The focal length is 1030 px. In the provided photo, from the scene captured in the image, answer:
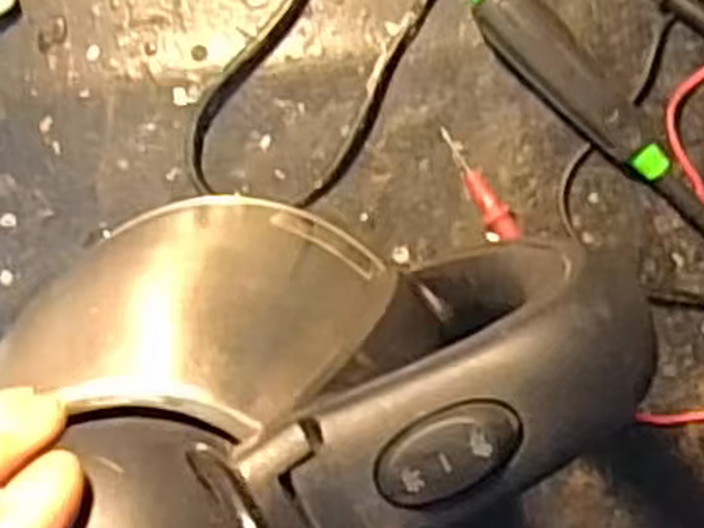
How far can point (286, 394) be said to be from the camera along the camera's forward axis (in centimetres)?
24.3

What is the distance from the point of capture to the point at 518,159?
42.1cm

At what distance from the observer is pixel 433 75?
42.1cm

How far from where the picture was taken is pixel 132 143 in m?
0.424

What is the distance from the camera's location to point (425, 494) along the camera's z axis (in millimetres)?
220

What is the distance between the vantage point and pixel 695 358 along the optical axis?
1.398 feet

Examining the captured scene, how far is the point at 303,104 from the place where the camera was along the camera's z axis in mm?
422

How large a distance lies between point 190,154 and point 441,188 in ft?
0.341

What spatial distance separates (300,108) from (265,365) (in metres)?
0.195

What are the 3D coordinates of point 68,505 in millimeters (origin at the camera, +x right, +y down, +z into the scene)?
(-55, 46, 199)

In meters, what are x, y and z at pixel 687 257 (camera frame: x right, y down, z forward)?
(0.131, -0.004, 0.422)

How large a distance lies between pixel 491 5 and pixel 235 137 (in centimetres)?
11.6

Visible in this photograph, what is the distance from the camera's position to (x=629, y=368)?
0.230 meters

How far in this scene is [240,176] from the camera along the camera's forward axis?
42.7cm

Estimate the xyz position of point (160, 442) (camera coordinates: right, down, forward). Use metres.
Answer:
(-0.041, 0.037, 0.220)
